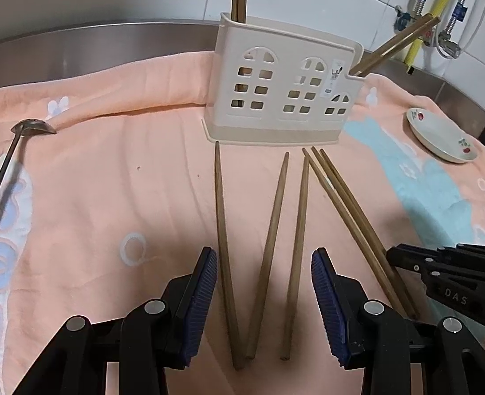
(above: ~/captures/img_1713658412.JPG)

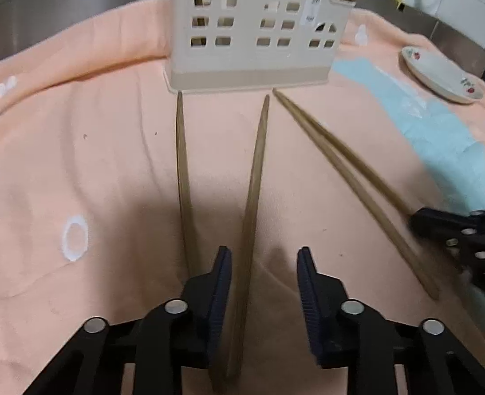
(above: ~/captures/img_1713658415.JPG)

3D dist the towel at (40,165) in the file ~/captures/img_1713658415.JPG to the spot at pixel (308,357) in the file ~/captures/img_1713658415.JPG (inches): 8.8
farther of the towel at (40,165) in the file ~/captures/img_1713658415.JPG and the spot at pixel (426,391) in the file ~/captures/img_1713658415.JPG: towel at (40,165) in the file ~/captures/img_1713658415.JPG
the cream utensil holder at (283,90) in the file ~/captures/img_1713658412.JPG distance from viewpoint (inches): 11.1
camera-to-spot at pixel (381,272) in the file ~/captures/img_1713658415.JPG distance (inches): 6.1
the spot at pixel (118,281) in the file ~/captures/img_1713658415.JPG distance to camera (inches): 5.2
